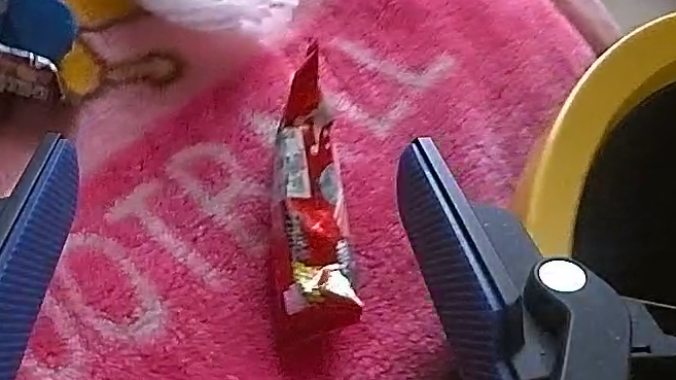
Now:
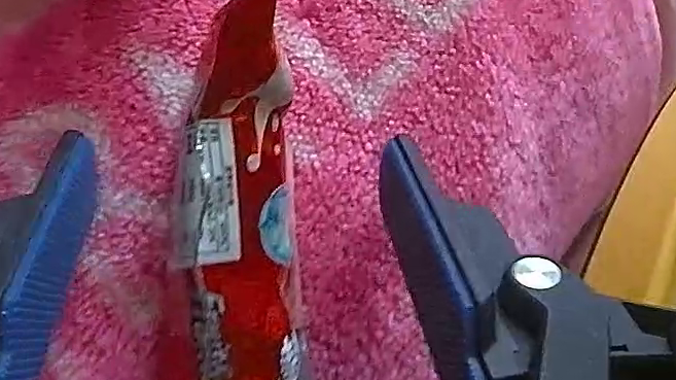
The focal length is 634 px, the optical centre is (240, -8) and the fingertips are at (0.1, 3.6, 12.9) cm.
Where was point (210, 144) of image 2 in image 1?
[289, 139]
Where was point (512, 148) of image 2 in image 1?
[477, 147]
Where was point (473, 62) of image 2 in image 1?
[446, 101]
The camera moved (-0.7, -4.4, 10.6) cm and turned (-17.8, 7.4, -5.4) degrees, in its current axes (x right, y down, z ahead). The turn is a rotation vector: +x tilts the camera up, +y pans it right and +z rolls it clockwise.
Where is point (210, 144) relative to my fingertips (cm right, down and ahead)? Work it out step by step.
Match in image 1: (289, 139)
Lens distortion: small
Corrected for the turn = (289, 139) rotated by (17.8, -7.4, 5.4) degrees = (202, -61)
Parallax in y = -61 - 144 = -205 px
Pixels from centre = -61 - (-8) = -53 px
Depth = (focal length × move down - pixels from centre × move ahead) / parallax = (634 × (-4.4) - (-53) × 10.6) / (-205) = (-2789.6 - (-561.8)) / (-205) = -2227.8 / (-205) = 10.9 cm
Right of the camera = (x - centre x) × depth / focal length = (210 - 240) × 10.9 / 634 = -0.5 cm
Down from the camera = (y - centre y) × depth / focal length = (144 - (-8)) × 10.9 / 634 = 2.6 cm
From the fingertips = (right, down, depth) - fingertips = (-0.5, 2.6, 10.9) - (0.1, 3.6, 12.9) = (-0.6, -1.0, -2.0) cm
Would the fingertips close on that exact spot? maybe
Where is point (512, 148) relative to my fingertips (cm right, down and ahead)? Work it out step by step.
Match in image 1: (477, 147)
Lens distortion: noticeable, but triangulation still works here
Corrected for the turn = (477, 147) rotated by (17.8, -7.4, 5.4) degrees = (376, -39)
Parallax in y = -39 - 148 = -187 px
Pixels from centre = -39 - (-8) = -31 px
Depth = (focal length × move down - pixels from centre × move ahead) / parallax = (634 × (-4.4) - (-31) × 10.6) / (-187) = (-2789.6 - (-328.6)) / (-187) = -2461 / (-187) = 13.2 cm
Right of the camera ≈ 6.2 cm
Down from the camera ≈ 3.6 cm
From the fingertips = (right, down, depth) - fingertips = (6.2, 3.6, 13.2) - (0.1, 3.6, 12.9) = (6.1, 0.0, 0.3) cm
Would the fingertips close on that exact spot? no
